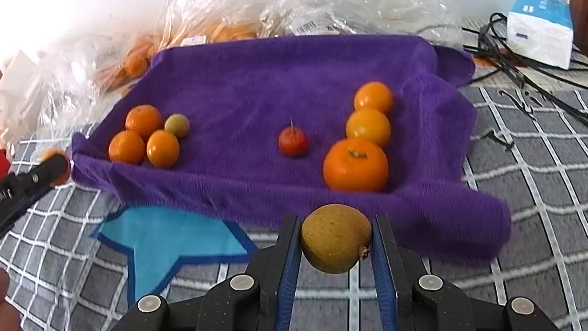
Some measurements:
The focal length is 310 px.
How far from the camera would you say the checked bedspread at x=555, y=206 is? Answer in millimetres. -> around 174 mm
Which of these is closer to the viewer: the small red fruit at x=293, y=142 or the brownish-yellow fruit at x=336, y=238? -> the brownish-yellow fruit
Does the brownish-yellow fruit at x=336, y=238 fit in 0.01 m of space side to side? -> no
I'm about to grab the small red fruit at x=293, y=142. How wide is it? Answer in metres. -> around 0.024 m
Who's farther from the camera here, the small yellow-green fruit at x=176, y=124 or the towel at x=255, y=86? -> the towel
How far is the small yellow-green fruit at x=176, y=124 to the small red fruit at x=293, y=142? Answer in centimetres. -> around 12.3 cm
